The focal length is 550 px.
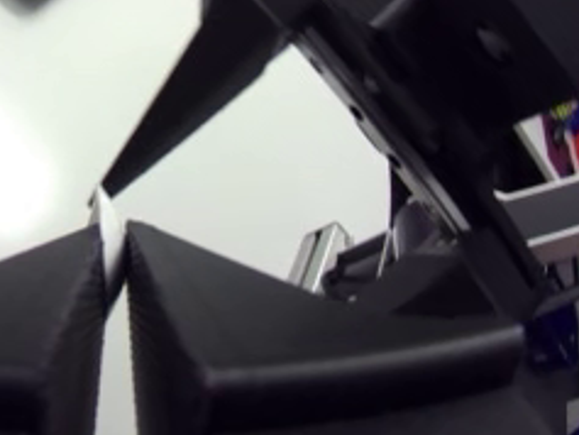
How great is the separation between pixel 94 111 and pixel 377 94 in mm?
287

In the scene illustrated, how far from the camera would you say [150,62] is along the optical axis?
1.481ft

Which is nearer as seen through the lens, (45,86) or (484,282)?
(484,282)

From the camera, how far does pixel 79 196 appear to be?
356 mm

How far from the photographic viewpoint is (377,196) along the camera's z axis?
646 millimetres

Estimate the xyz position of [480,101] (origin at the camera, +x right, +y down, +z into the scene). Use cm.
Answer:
(5.8, -3.1, 15.7)

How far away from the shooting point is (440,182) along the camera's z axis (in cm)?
16.9

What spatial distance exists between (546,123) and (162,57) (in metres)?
1.40

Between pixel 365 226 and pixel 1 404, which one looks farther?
pixel 365 226

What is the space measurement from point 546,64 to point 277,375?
0.10m

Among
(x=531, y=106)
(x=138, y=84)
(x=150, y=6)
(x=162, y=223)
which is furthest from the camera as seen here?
(x=150, y=6)

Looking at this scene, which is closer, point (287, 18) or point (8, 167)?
point (287, 18)

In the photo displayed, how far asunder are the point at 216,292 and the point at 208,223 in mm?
372

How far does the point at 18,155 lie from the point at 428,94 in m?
0.28

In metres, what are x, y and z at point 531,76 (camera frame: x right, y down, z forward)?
(0.062, -0.030, 0.126)

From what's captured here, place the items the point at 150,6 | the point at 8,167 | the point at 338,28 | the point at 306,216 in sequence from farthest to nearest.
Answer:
the point at 306,216, the point at 150,6, the point at 8,167, the point at 338,28

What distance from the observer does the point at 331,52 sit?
0.17 m

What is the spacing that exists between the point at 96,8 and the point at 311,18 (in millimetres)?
338

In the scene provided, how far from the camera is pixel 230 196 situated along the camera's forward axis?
0.47 metres

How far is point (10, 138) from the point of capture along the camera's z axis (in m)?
0.33

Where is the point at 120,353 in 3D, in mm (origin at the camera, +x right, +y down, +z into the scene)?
(-103, 90, 340)

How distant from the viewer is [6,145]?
1.065ft

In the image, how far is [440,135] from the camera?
16.2cm
